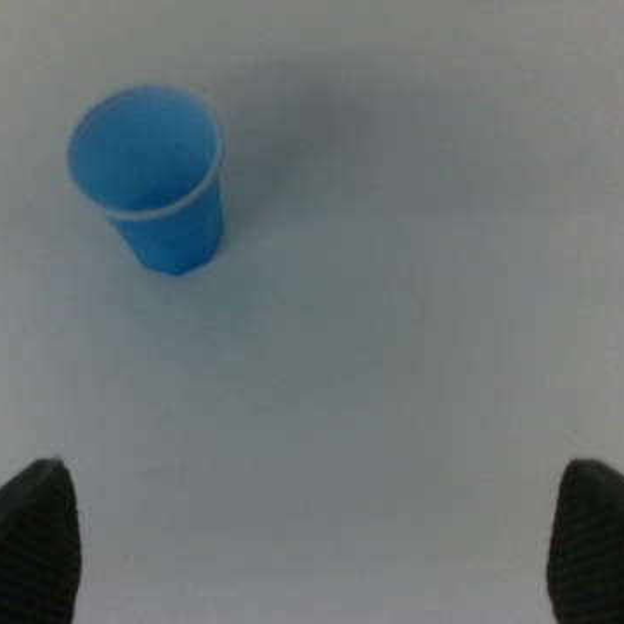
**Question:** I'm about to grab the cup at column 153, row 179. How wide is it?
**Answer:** My estimate is 8.5 centimetres.

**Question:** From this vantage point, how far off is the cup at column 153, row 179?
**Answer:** Maybe 38.5 centimetres.

